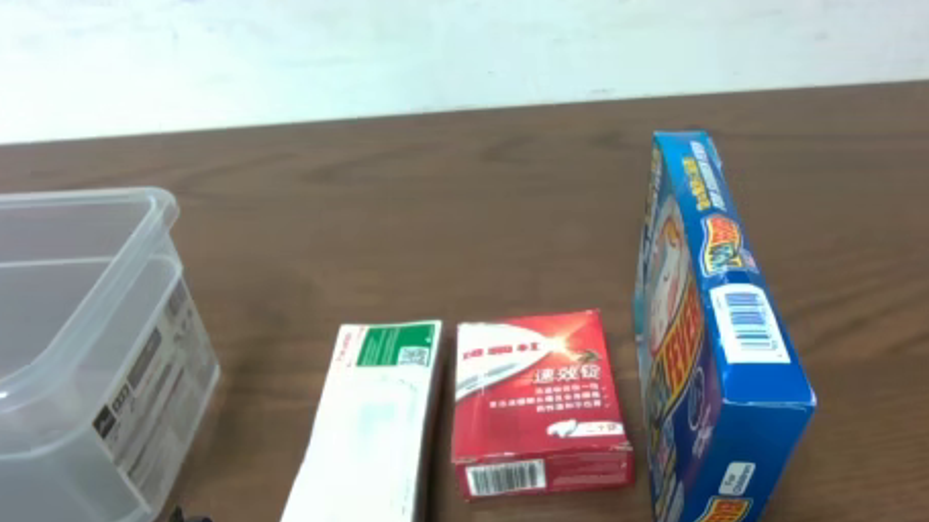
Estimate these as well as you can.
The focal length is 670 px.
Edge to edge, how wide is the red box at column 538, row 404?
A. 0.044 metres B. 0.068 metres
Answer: B
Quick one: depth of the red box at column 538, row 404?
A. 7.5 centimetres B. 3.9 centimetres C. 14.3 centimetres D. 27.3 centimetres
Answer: D
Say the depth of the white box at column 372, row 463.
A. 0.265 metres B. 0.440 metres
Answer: A
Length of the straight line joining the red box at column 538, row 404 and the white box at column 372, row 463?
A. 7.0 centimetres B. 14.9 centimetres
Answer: A
